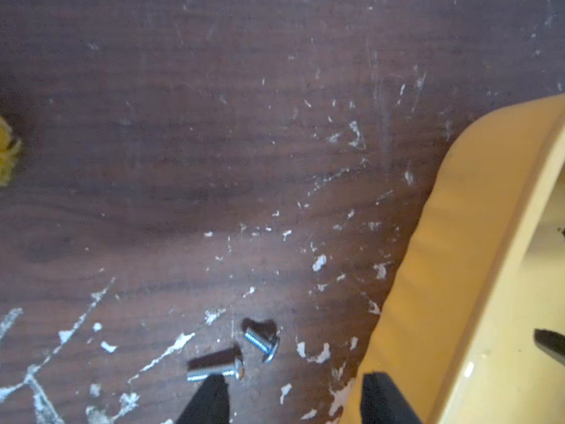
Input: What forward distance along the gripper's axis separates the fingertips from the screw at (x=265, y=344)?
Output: 4.3 centimeters along the approach axis.
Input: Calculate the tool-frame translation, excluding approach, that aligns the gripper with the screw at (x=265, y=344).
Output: It's 1.1 centimeters left and 3.2 centimeters down in the gripper's frame.
